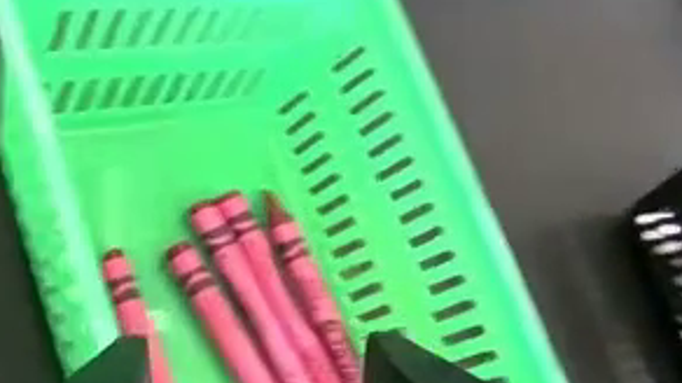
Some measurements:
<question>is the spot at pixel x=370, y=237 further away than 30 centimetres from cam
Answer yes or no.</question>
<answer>no</answer>
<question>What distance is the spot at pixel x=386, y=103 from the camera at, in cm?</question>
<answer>21.9 centimetres</answer>
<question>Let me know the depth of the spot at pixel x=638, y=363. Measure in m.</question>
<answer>0.315 metres</answer>
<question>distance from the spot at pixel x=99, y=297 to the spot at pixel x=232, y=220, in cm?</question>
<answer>8.2 centimetres</answer>
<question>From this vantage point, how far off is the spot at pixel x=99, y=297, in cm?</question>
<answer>13.7 centimetres</answer>
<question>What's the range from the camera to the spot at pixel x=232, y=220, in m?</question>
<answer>0.217 metres</answer>
